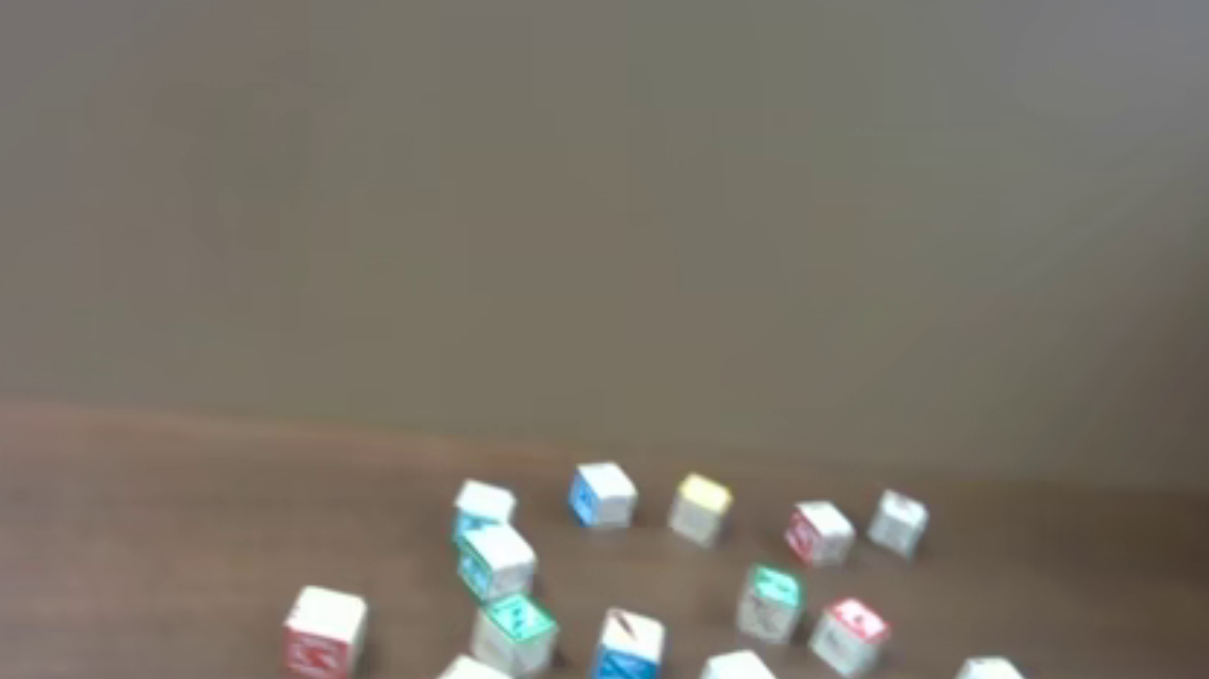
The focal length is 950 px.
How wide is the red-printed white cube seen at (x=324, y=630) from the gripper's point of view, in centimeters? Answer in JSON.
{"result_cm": 3.5}
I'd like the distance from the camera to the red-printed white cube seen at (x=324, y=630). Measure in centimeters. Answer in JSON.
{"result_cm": 44.5}
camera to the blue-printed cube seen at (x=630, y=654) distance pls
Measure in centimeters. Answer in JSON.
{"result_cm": 48.6}
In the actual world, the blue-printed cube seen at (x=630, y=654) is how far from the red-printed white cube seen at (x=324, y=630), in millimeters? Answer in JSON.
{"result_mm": 151}
